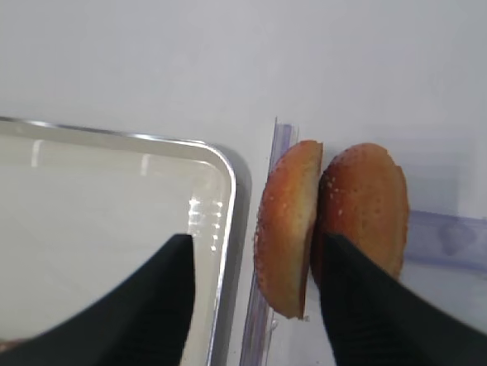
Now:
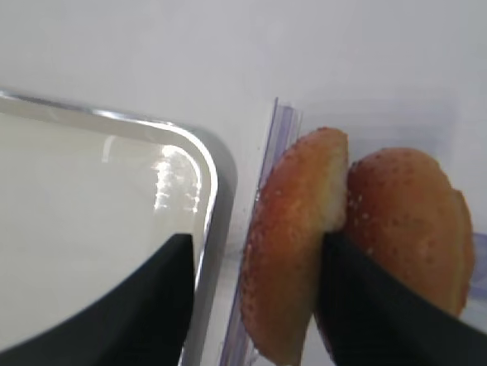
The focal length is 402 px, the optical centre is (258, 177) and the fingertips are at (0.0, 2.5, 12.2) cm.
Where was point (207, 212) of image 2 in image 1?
[229, 210]
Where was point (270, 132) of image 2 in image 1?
[273, 146]
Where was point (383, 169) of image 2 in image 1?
[348, 161]
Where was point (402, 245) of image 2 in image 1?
[358, 215]
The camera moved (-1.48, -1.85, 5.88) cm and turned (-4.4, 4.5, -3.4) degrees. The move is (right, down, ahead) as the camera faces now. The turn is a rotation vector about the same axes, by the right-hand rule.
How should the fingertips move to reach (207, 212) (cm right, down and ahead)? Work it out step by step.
In image 1: (229, 210)
Lens distortion: small
With the camera's turn undone = (229, 210) rotated by (4.4, -4.5, 3.4) degrees = (196, 176)
Disparity in y = 176 - 212 = -36 px
Pixels from centre = 176 - 177 = -1 px
Depth = (focal length * move down - pixels from centre * move ahead) / disparity = (402 * (-1.85) - (-1) * 5.88) / (-36) = (-743.7 - (-5.88)) / (-36) = -737.82 / (-36) = 20.5 cm
Right of the camera = (x - centre x) * depth / focal length = (207 - 258) * 20.5 / 402 = -2.6 cm
Down from the camera = (y - centre y) * depth / focal length = (212 - 177) * 20.5 / 402 = 1.8 cm
From the fingertips = (right, down, depth) - fingertips = (-2.6, 1.8, 20.5) - (0.0, 2.5, 12.2) = (-2.6, -0.7, 8.3) cm
Is that point where the fingertips would close? no
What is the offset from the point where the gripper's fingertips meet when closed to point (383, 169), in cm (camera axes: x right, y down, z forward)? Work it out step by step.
In image 1: (348, 161)
Lens distortion: small
With the camera's turn undone = (348, 161) rotated by (4.4, -4.5, 3.4) degrees = (317, 135)
Disparity in x = 317 - 383 = -66 px
Pixels from centre = 317 - 258 = 59 px
Depth = (focal length * move right - pixels from centre * move ahead) / disparity = (402 * (-1.48) - 59 * 5.88) / (-66) = (-594.96 - 346.92) / (-66) = -941.88 / (-66) = 14.3 cm
Right of the camera = (x - centre x) * depth / focal length = (383 - 258) * 14.3 / 402 = 4.4 cm
Down from the camera = (y - centre y) * depth / focal length = (169 - 177) * 14.3 / 402 = -0.3 cm
From the fingertips = (right, down, depth) - fingertips = (4.4, -0.3, 14.3) - (0.0, 2.5, 12.2) = (4.4, -2.8, 2.1) cm
Is that point where the fingertips would close? no
